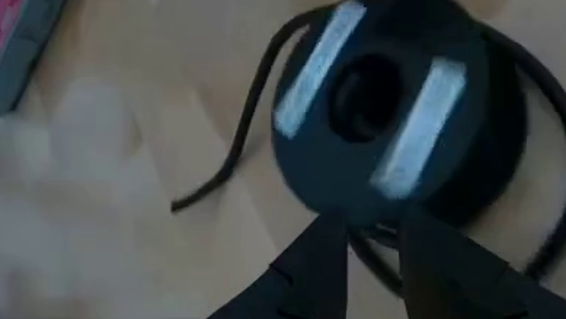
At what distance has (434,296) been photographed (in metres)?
0.081

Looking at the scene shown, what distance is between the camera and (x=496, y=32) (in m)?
0.135

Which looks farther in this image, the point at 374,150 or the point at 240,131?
the point at 240,131

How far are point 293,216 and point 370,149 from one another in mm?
67

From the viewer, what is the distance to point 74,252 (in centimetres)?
29.2

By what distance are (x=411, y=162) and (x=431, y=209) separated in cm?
1.2

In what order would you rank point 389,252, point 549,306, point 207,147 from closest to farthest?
point 549,306, point 389,252, point 207,147

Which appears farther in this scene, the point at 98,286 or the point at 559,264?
the point at 98,286

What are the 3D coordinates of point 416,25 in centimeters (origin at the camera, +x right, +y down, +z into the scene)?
(3.5, -3.5, 12.0)

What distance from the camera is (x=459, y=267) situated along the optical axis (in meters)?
0.073

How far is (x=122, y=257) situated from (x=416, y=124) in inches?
7.59

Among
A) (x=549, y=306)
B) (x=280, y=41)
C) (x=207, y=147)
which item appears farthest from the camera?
(x=207, y=147)

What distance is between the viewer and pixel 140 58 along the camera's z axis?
0.283 m

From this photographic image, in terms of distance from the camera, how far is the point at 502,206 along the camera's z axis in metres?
0.128

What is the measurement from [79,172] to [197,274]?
0.136 metres

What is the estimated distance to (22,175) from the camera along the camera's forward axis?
1.214ft

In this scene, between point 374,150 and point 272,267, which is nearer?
point 272,267

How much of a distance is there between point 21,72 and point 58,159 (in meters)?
0.106

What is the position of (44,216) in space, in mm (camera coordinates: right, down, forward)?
(-156, 37, 331)

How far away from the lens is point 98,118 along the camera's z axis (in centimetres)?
30.4

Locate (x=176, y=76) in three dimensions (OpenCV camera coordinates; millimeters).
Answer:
(-55, -44, 253)

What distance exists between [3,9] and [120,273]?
29.3cm

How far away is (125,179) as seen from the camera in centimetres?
26.8
